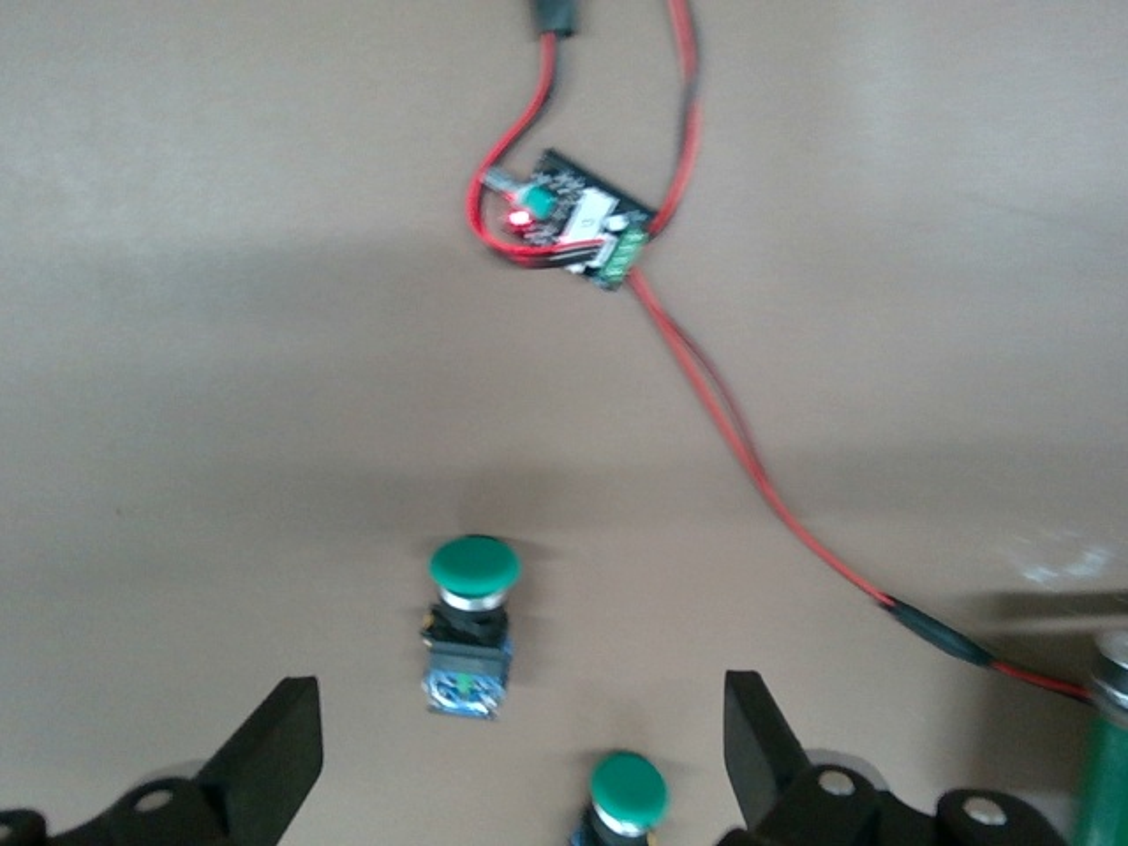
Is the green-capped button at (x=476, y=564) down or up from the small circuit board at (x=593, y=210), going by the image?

down

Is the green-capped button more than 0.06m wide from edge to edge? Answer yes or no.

no

